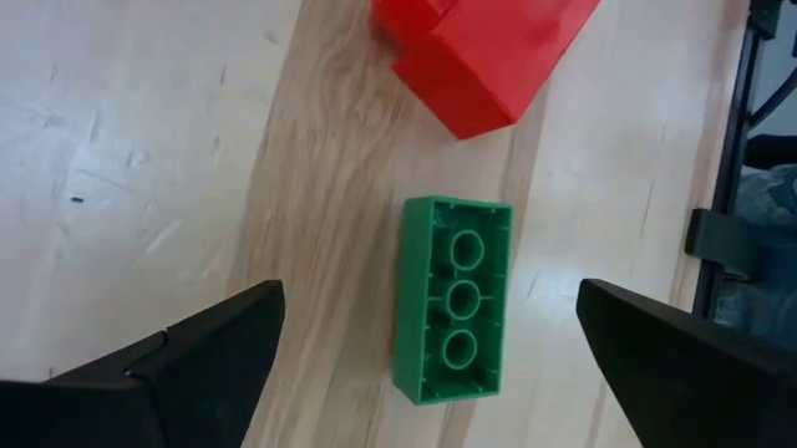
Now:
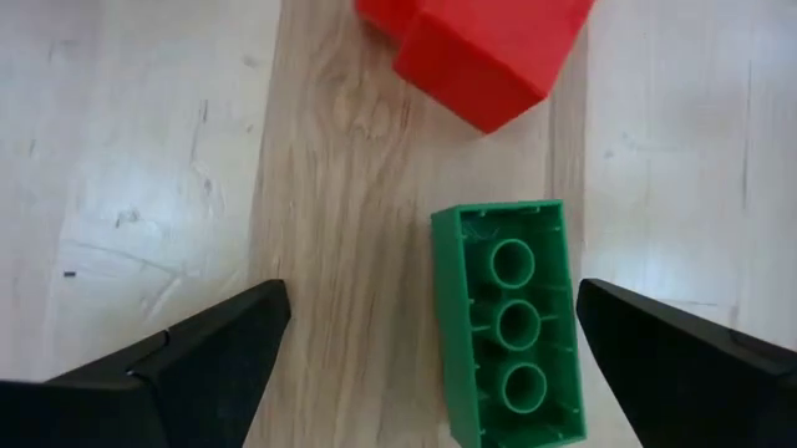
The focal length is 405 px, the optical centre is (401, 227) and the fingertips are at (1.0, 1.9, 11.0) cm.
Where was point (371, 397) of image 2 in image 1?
[331, 347]
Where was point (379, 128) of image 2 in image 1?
[372, 119]
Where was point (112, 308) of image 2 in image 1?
[115, 236]
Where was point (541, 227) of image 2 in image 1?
[492, 224]
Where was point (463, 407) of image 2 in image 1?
[410, 358]
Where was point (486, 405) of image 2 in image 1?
[428, 359]
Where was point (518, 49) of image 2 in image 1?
[502, 79]
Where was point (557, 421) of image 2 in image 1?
[479, 378]
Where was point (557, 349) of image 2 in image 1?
[489, 322]
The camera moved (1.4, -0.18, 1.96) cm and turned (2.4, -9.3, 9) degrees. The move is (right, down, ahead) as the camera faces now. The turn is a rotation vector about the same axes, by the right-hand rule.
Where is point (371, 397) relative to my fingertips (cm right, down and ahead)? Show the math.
Same point in image 1: (331, 347)
Lens distortion: small
Corrected for the turn = (331, 347) rotated by (-2.4, 9.3, -9) degrees = (418, 369)
Disparity in x = 418 − 371 = 47 px
Pixels from centre = 418 − 401 = 17 px
Depth = (focal length × move right − pixels from centre × move ahead) / disparity = (405 × 1.4 − 17 × 1.96) / 47 = (567 − 33.32) / 47 = 533.68 / 47 = 11.4 cm
Right of the camera = (x − centre x) × depth / focal length = (371 − 401) × 11.4 / 405 = -0.8 cm
Down from the camera = (y − centre y) × depth / focal length = (397 − 227) × 11.4 / 405 = 4.8 cm
From the fingertips = (right, down, depth) − fingertips = (-0.8, 4.8, 11.4) − (1.0, 1.9, 11.0) = (-1.8, 2.9, 0.4) cm
Between the fingers? no
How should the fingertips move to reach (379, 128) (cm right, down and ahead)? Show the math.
Same point in image 1: (372, 119)
Lens distortion: small
Corrected for the turn = (372, 119) rotated by (-2.4, 9.3, -9) degrees = (423, 138)
Disparity in x = 423 − 379 = 44 px
Pixels from centre = 423 − 401 = 22 px
Depth = (focal length × move right − pixels from centre × move ahead) / disparity = (405 × 1.4 − 22 × 1.96) / 44 = (567 − 43.12) / 44 = 523.88 / 44 = 11.9 cm
Right of the camera = (x − centre x) × depth / focal length = (379 − 401) × 11.9 / 405 = -0.6 cm
Down from the camera = (y − centre y) × depth / focal length = (128 − 227) × 11.9 / 405 = -2.9 cm
From the fingertips = (right, down, depth) − fingertips = (-0.6, -2.9, 11.9) − (1.0, 1.9, 11.0) = (-1.6, -4.8, 0.9) cm
Between the fingers? no
